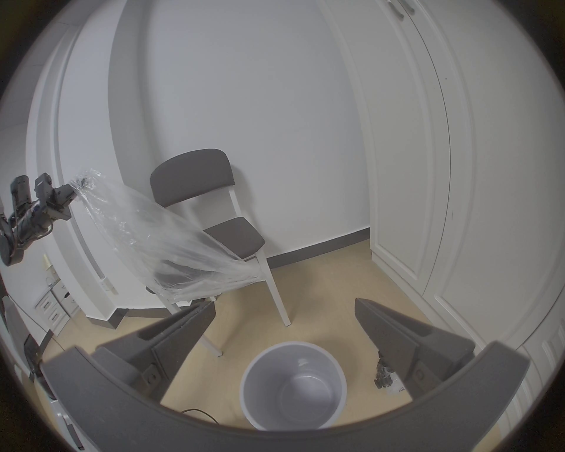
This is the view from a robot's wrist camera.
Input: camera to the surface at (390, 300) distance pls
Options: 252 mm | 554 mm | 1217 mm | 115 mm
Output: 554 mm
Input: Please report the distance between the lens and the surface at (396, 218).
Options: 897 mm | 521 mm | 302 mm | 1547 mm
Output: 521 mm
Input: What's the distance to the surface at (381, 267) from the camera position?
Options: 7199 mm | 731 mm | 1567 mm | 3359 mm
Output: 731 mm
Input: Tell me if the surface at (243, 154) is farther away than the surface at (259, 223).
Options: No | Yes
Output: No
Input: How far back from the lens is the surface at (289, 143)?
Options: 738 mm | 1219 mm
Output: 738 mm
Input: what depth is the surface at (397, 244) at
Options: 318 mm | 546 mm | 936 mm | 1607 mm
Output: 546 mm
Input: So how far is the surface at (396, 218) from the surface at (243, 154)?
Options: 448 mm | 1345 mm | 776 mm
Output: 776 mm
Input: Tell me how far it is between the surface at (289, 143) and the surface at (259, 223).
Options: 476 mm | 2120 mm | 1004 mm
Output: 476 mm
